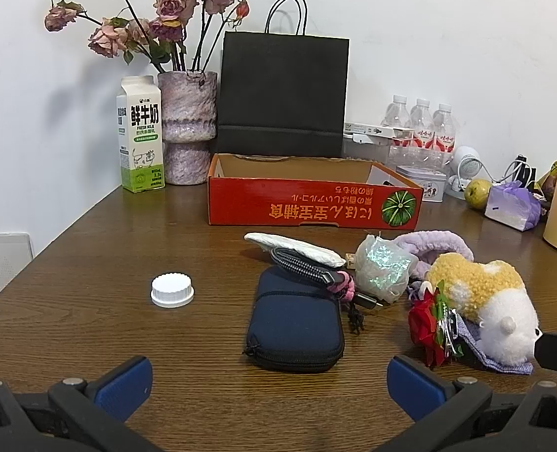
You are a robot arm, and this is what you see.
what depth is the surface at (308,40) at 67.4 cm or so.
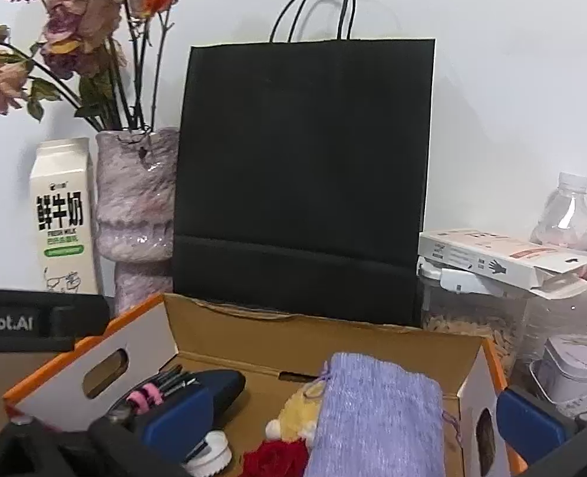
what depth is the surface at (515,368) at 41.4 cm or so.
